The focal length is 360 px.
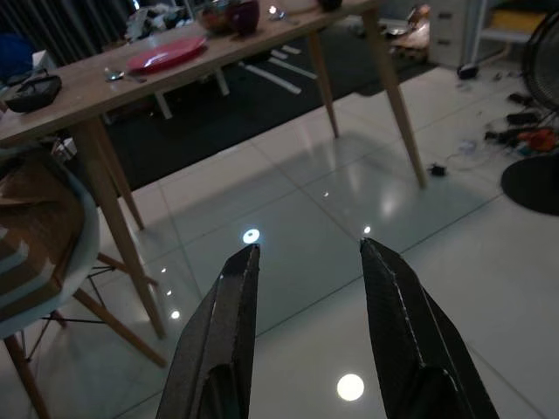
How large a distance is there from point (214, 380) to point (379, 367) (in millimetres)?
40

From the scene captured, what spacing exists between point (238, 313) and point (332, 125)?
171.5cm

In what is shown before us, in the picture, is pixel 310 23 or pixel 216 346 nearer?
pixel 216 346

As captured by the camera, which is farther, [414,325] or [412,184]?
[412,184]

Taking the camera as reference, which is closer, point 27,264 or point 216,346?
point 216,346

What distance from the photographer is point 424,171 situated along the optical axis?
4.535 ft

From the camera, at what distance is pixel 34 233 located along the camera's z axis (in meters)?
0.696

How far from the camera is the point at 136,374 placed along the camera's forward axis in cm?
98.8

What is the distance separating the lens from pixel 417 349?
70 millimetres

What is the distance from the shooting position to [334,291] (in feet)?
3.443

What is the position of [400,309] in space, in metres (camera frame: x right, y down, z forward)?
(0.026, 0.022, 0.080)

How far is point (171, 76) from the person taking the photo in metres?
0.749

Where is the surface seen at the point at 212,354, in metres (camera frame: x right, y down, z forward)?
(-0.013, 0.028, 0.069)

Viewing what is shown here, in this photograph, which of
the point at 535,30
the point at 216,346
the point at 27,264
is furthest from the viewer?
the point at 535,30

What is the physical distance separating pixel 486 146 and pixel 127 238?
133.8 centimetres

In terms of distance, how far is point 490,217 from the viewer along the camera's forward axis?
3.684 feet

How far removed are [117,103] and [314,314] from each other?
71.7cm

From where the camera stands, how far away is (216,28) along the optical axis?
3.097 feet

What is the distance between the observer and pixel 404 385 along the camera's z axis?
0.071m

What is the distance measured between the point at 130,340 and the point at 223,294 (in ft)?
3.141

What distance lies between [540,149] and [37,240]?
1538 millimetres

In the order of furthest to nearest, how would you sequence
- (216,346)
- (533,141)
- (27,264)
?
(533,141) > (27,264) > (216,346)

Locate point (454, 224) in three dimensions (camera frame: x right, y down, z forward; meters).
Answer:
(0.545, 0.045, 1.140)
